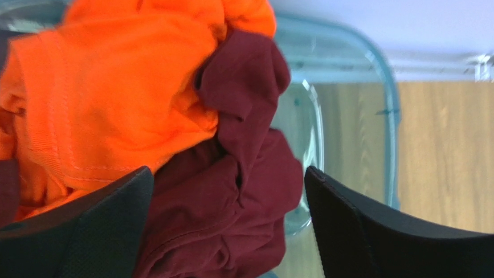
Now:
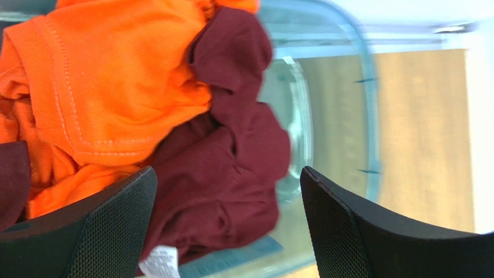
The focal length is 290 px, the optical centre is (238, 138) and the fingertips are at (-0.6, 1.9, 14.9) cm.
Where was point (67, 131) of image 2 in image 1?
[59, 154]
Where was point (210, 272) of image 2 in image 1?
out of view
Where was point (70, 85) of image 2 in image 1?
[67, 105]
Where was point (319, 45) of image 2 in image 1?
[339, 69]
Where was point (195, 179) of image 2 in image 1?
[192, 213]
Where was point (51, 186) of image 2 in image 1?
[42, 207]
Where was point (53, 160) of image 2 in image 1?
[46, 179]
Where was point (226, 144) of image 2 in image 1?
[230, 175]
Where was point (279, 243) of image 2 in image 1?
out of view
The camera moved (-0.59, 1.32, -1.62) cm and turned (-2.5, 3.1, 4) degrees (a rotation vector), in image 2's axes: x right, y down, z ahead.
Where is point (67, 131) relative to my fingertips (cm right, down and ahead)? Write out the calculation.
In image 1: (59, 154)
Lens distortion: small
Without the rotation = (59, 154) rotated by (2.5, -3.1, -4) degrees = (38, 155)
Parallax in x = 38 - 67 = -29 px
Pixels from centre = 38 - 238 = -200 px
Depth = (focal length * move right - pixels from centre * move ahead) / parallax = (290 * (-0.59) - (-200) * (-1.62)) / (-29) = (-171.1 - 324) / (-29) = -495.1 / (-29) = 17.1 cm
Right of the camera = (x - centre x) * depth / focal length = (67 - 238) * 17.1 / 290 = -10.1 cm
Down from the camera = (y - centre y) * depth / focal length = (131 - 138) * 17.1 / 290 = -0.4 cm
Offset = (right, down, depth) - fingertips = (-10.1, -0.4, 17.1) - (-0.6, 1.9, 14.9) = (-9.5, -2.3, 2.2) cm
Between the fingers? no
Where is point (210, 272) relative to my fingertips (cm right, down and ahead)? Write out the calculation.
In image 1: out of view, so can't triangulate
Estimated depth: about 24.8 cm
Right of the camera = (x - centre x) * depth / focal length = (210 - 238) * 24.8 / 290 = -2.4 cm
Down from the camera = (y - centre y) * depth / focal length = (272 - 138) * 24.8 / 290 = 11.5 cm
Offset = (right, down, depth) - fingertips = (-2.4, 11.5, 24.8) - (-0.6, 1.9, 14.9) = (-1.8, 9.6, 9.9) cm
Between the fingers? no
